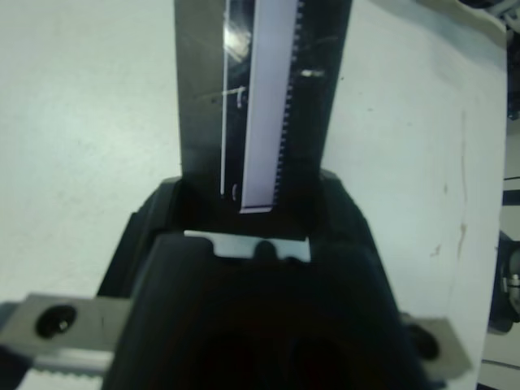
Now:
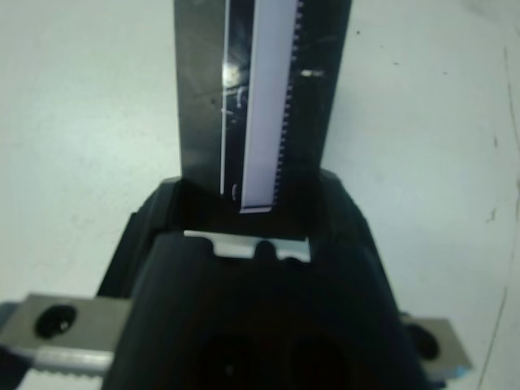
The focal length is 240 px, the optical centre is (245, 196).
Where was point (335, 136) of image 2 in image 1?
hidden
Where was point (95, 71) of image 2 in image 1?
[108, 65]
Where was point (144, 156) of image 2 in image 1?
[140, 148]
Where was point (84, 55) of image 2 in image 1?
[101, 49]
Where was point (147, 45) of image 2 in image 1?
[161, 52]
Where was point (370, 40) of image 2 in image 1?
[351, 86]
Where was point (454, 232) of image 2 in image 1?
[402, 260]
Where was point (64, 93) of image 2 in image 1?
[75, 79]
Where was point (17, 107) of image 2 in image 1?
[27, 82]
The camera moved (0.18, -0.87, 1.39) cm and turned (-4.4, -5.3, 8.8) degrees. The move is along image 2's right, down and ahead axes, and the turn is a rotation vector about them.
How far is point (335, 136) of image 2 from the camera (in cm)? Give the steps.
Match in image 1: hidden, so can't triangulate
Depth ≈ 14.5 cm
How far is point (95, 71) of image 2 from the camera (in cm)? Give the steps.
Match in image 1: (108, 65)
Lens distortion: small
Without the rotation = (108, 65) rotated by (4.4, 5.3, -8.8) degrees = (112, 69)
Shift in x = 112 - 95 = 17 px
Pixels from centre = 112 - 245 = -133 px
Depth = (focal length · move right - pixels from centre · move ahead) / shift = (240 · 0.18 - (-133) · 1.39) / 17 = (43.2 - (-184.87)) / 17 = 228.07 / 17 = 13.4 cm
